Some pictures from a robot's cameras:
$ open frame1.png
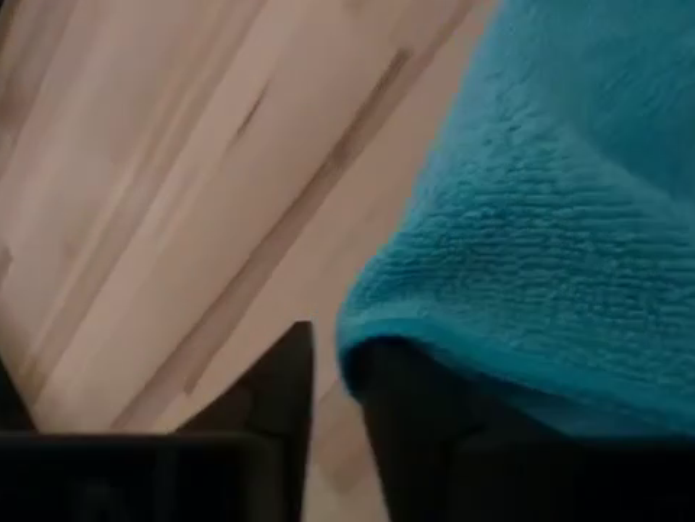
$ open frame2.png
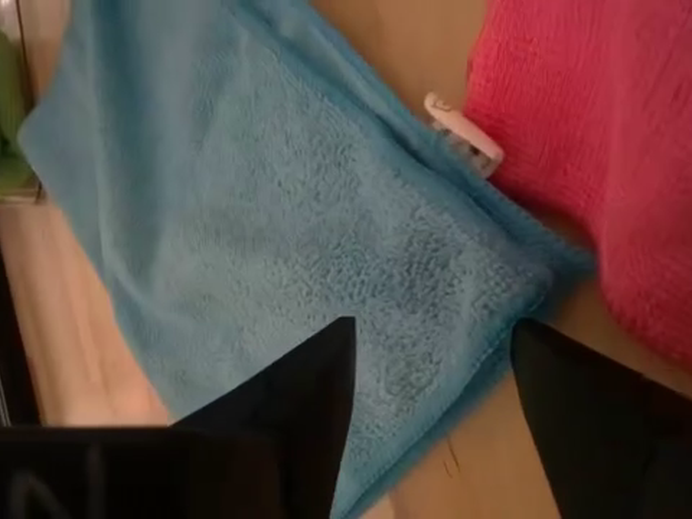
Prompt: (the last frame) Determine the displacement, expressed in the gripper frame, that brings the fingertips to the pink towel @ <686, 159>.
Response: Right 3.7 centimeters, up 4.5 centimeters and back 1.8 centimeters.

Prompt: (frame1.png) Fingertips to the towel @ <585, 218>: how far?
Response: Approx. 5.8 centimeters.

